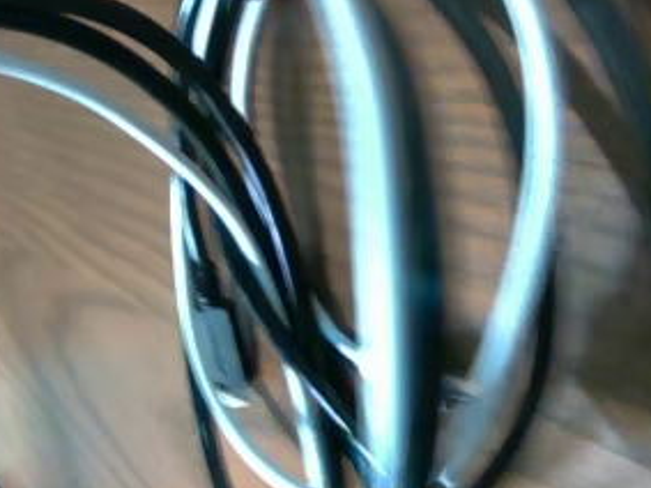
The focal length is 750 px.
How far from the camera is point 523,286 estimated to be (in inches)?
4.05

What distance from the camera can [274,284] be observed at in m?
0.140

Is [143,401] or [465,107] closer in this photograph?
[465,107]

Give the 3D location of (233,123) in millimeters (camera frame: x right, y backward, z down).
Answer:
(-16, -136, -21)

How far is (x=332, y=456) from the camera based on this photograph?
14.4 cm

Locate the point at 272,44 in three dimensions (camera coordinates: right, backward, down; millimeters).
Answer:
(-10, -147, -38)

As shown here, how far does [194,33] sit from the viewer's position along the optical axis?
0.152 m

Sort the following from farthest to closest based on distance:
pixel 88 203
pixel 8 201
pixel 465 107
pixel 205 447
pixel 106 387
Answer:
1. pixel 8 201
2. pixel 106 387
3. pixel 88 203
4. pixel 205 447
5. pixel 465 107

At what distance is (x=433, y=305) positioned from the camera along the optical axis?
0.394ft

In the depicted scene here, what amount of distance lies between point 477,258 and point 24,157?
223 millimetres

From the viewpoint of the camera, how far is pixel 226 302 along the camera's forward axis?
17.3cm

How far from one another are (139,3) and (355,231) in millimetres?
90

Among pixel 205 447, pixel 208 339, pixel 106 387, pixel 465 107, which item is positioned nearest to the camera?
pixel 465 107

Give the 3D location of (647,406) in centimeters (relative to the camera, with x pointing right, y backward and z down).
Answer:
(4.3, -9.5, 2.1)

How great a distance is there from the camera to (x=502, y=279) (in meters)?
0.110

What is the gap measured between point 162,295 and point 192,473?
5.7 cm

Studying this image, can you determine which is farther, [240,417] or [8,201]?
[8,201]

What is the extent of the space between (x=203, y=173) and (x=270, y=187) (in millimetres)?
13

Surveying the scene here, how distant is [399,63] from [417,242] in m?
0.028

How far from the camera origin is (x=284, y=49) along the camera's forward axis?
144 mm

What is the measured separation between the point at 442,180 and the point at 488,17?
0.025 metres

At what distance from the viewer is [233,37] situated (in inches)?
5.79

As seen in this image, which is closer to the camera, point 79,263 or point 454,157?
point 454,157
